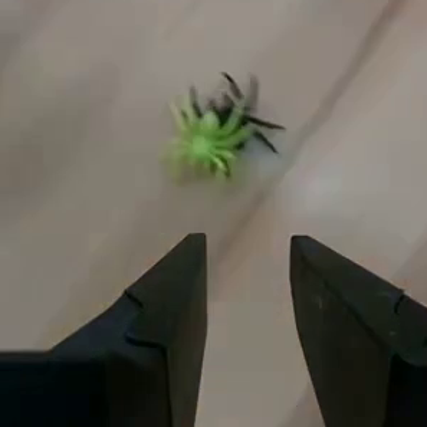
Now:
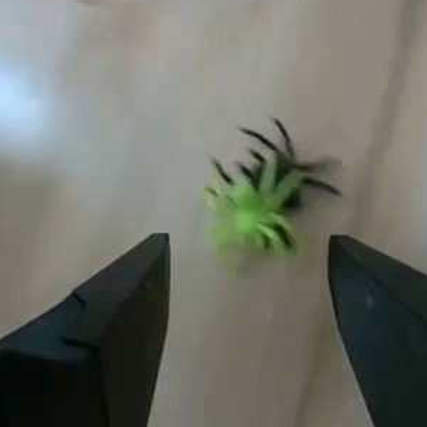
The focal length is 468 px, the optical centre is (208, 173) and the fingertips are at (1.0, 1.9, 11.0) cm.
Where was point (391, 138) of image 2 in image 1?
[331, 114]
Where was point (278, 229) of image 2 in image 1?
[225, 161]
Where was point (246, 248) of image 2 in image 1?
[194, 166]
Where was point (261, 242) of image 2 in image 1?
[208, 166]
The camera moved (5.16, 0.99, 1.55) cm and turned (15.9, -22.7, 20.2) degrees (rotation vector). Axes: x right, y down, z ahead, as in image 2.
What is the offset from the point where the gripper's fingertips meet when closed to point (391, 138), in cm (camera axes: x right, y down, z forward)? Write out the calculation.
Match in image 1: (331, 114)
Lens distortion: small
Corrected for the turn = (331, 114) rotated by (-15.9, 22.7, -20.2) degrees = (548, 161)
Parallax in x = 548 - 391 = 157 px
Pixels from centre = 548 - 208 = 340 px
Depth = (focal length * move right - pixels from centre * move ahead) / parallax = (468 * 5.16 - 340 * 1.55) / 157 = (2414.88 - 527) / 157 = 1887.88 / 157 = 12.0 cm
Right of the camera = (x - centre x) * depth / focal length = (391 - 208) * 12.0 / 468 = 4.7 cm
Down from the camera = (y - centre y) * depth / focal length = (138 - 173) * 12.0 / 468 = -0.9 cm
Offset = (right, down, depth) - fingertips = (4.7, -0.9, 12.0) - (1.0, 1.9, 11.0) = (3.7, -2.8, 1.0) cm
Between the fingers? no
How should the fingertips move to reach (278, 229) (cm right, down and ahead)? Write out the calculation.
Match in image 1: (225, 161)
Lens distortion: small
Corrected for the turn = (225, 161) rotated by (-15.9, 22.7, -20.2) degrees = (444, 256)
Parallax in x = 444 - 278 = 166 px
Pixels from centre = 444 - 208 = 236 px
Depth = (focal length * move right - pixels from centre * move ahead) / parallax = (468 * 5.16 - 236 * 1.55) / 166 = (2414.88 - 365.8) / 166 = 2049.08 / 166 = 12.3 cm
Right of the camera = (x - centre x) * depth / focal length = (278 - 208) * 12.3 / 468 = 1.8 cm
Down from the camera = (y - centre y) * depth / focal length = (229 - 173) * 12.3 / 468 = 1.5 cm
Offset = (right, down, depth) - fingertips = (1.8, 1.5, 12.3) - (1.0, 1.9, 11.0) = (0.8, -0.4, 1.3) cm
Between the fingers? maybe
